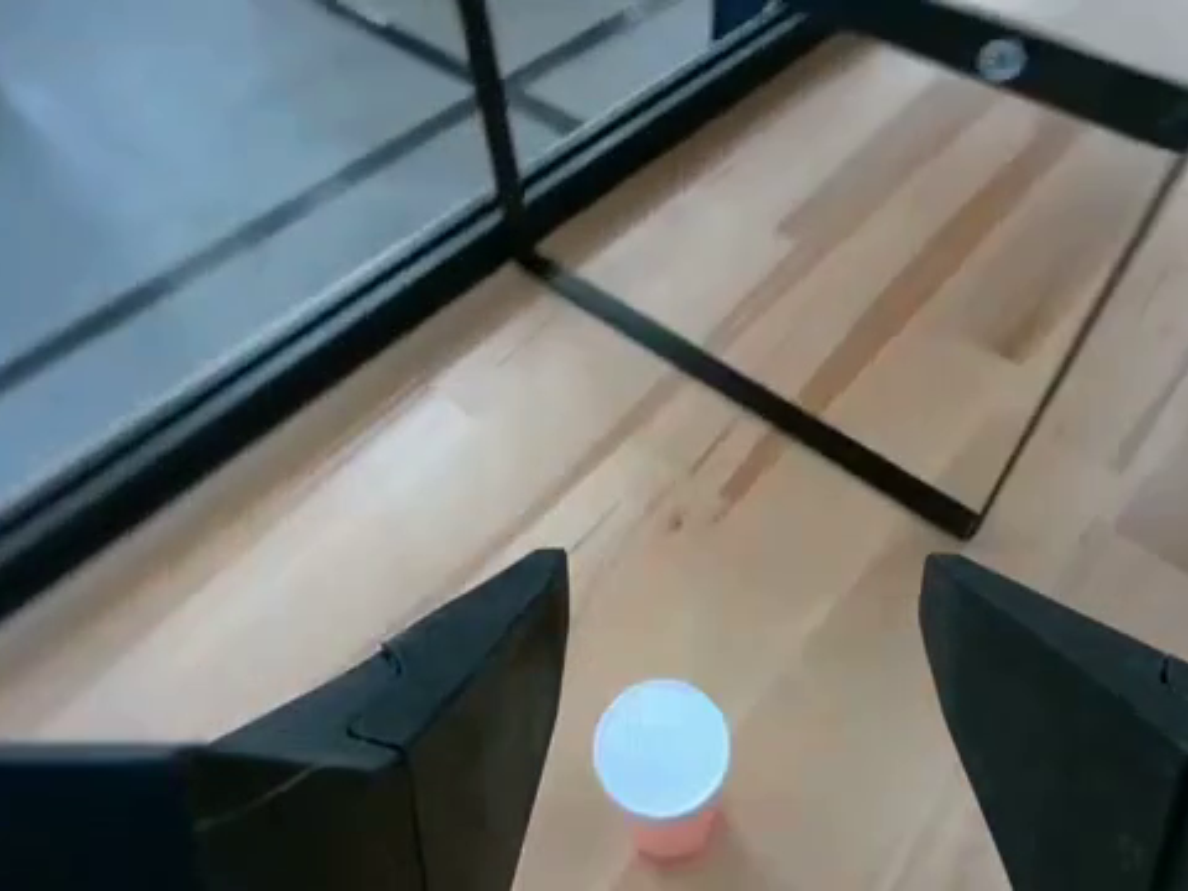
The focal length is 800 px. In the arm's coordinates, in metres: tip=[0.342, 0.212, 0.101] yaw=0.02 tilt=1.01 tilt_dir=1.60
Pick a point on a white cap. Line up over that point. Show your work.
White cap: pixel (662, 766)
Going straight down, the gripper lands at: (734, 808)
Offset right in the picture: about -0.016 m
Offset up in the picture: about -0.008 m (as if seen from straight overhead; perspective puts the point's pixel above the landing spot)
Picture right, in the arm's axes = (cos(yaw), sin(yaw)) = (cos(0.02), sin(0.02)) = (1.000, 0.020)
Picture up, in the arm's axes = (-sin(yaw), cos(yaw)) = (-0.020, 1.000)
Move = offset right * picture right + offset up * picture up = -0.016 * (1.000, 0.020) + (-0.008) * (-0.020, 1.000) = (-0.016, -0.008) m
Goal = tip + move = (0.342, 0.212) + (-0.016, -0.008) = (0.326, 0.204) m
Length of the move = sqrt((-0.016)^2 + (-0.008)^2) = 0.018 m
Already lined up (within 0.02 m)? 0.018 < 0.02, so yes
